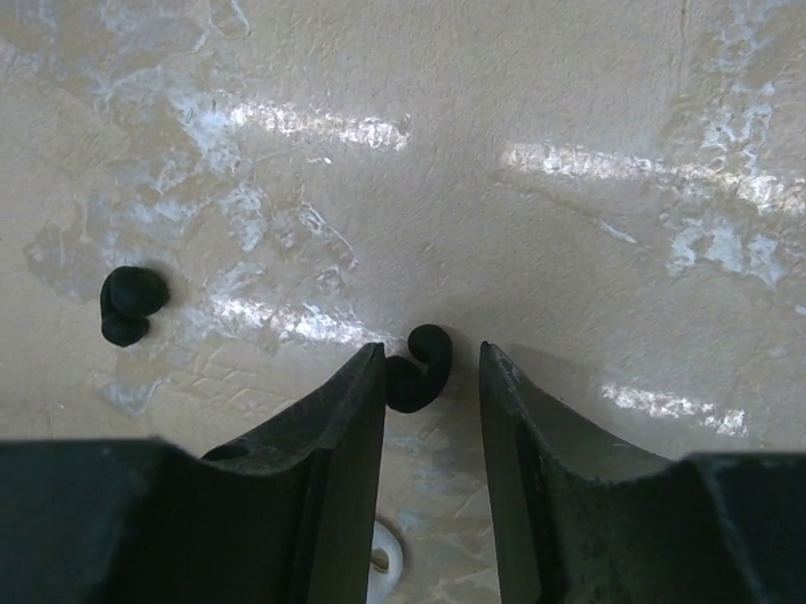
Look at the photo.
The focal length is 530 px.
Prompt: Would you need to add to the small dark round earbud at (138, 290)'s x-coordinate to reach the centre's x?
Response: Yes.

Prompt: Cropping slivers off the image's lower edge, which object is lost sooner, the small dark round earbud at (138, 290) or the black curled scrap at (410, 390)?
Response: The black curled scrap.

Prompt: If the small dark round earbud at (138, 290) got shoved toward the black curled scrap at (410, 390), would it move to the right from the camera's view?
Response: Yes.

